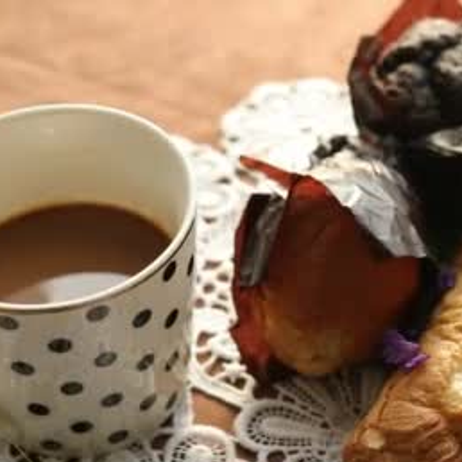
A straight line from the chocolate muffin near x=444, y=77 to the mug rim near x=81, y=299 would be 0.141 metres long.
